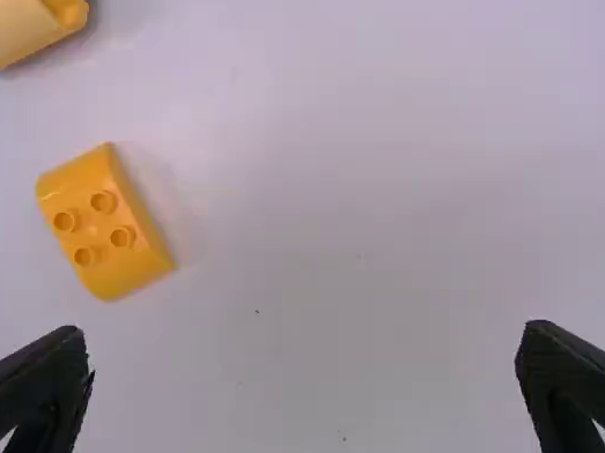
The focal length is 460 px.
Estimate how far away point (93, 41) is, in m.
0.19
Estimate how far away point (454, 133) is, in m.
0.21
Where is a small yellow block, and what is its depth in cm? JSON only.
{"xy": [96, 213], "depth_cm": 17.6}
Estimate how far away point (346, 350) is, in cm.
21.0
